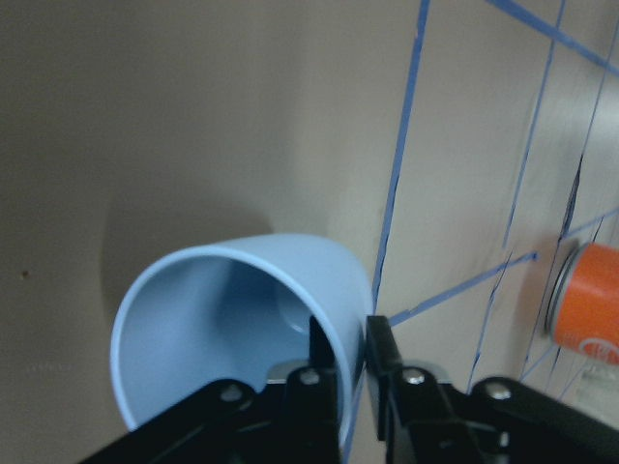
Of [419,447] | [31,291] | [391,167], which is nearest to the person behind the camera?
[419,447]

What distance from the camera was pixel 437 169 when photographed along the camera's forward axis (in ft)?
1.10

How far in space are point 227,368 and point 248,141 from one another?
0.10 m

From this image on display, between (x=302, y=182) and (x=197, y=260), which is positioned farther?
(x=302, y=182)

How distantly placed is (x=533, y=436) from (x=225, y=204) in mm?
145

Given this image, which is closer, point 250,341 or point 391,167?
point 250,341

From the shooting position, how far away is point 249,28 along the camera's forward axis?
18.4cm

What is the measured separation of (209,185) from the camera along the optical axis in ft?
0.62

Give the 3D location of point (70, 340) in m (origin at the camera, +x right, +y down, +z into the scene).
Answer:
(-0.088, 0.039, 0.163)

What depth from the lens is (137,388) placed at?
0.497ft

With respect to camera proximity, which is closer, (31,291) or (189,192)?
(31,291)

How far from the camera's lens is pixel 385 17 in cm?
24.6

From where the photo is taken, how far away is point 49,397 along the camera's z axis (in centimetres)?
16.3

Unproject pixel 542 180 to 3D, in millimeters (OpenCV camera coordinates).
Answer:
(272, -63, 530)

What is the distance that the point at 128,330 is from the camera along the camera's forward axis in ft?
0.50

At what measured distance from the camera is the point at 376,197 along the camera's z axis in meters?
0.28

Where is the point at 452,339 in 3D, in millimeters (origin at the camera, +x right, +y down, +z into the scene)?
(137, 104, 438)

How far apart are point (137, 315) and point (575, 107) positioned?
590 mm

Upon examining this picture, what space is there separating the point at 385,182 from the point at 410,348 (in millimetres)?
159

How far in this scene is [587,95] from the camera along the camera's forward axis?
58.5cm

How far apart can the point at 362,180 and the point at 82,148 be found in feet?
0.52

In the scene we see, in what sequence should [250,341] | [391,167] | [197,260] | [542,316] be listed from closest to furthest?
[197,260], [250,341], [391,167], [542,316]

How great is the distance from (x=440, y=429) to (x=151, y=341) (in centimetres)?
11.1
